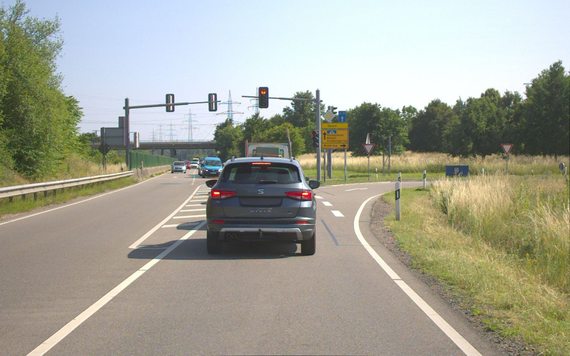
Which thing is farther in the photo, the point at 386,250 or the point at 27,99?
the point at 27,99

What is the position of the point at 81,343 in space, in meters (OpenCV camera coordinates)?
(-1.66, 1.38, 8.36)

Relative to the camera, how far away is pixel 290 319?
9868mm

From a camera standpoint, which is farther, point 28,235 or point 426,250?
point 28,235

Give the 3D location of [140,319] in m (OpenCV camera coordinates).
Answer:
(-1.36, 1.37, 9.70)

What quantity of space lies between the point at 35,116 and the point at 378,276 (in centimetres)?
3476

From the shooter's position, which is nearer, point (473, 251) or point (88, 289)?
point (88, 289)

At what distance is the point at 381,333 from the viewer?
9.10m

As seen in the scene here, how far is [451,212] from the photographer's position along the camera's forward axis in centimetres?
2948

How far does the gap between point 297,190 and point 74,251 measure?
399 centimetres

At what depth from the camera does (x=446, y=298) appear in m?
11.6

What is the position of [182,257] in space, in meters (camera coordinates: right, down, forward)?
(-1.58, 1.30, 15.99)

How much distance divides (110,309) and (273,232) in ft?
18.7

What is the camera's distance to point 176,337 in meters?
8.79

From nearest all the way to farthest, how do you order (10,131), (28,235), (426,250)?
(426,250) < (28,235) < (10,131)

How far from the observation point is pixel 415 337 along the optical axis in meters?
8.95

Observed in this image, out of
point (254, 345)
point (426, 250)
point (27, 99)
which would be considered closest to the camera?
point (254, 345)

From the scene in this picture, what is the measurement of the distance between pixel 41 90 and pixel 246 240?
103 ft

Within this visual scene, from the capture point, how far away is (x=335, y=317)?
9.95m

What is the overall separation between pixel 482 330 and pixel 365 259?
6702 millimetres

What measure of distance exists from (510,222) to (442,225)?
161 inches

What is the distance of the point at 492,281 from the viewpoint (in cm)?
1265

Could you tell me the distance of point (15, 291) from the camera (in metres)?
11.8
